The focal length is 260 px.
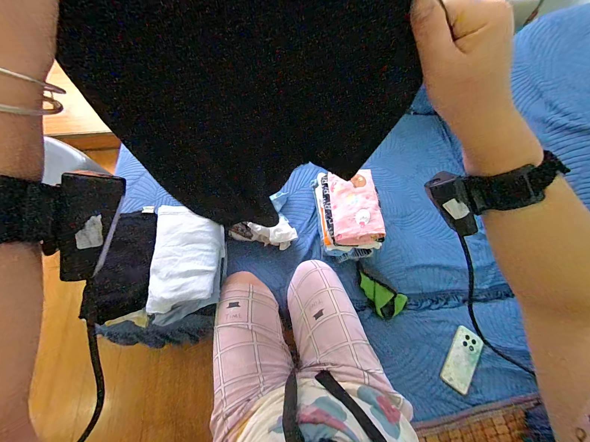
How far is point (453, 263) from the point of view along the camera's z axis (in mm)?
825

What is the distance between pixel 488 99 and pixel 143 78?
0.333m

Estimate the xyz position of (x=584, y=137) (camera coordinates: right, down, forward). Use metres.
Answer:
(0.793, -0.229, 0.705)

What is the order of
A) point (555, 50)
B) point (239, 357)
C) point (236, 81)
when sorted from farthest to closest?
point (555, 50) → point (239, 357) → point (236, 81)

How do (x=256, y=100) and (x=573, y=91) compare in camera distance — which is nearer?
(x=256, y=100)

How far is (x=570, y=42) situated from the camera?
2.550ft

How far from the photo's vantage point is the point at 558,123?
75.8 cm

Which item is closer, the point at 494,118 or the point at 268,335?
the point at 494,118

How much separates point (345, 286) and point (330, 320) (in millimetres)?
196

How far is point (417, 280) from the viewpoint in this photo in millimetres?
822

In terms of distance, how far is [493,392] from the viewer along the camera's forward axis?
68.5cm

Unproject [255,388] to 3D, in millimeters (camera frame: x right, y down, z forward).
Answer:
(-82, 343, 530)

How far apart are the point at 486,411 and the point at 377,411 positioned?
42.2 cm

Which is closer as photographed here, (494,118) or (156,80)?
(494,118)

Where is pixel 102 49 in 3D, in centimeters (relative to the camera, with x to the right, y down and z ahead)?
(-17.4, -15.5, 23.3)

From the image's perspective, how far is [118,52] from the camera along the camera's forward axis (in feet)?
0.798

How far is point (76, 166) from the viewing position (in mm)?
887

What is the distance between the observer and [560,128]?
0.756 metres

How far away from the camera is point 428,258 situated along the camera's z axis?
0.873m

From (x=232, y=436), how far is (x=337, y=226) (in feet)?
1.649

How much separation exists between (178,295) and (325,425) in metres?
0.399

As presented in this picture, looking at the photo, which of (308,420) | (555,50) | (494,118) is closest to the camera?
(494,118)

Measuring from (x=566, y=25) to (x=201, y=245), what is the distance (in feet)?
4.232
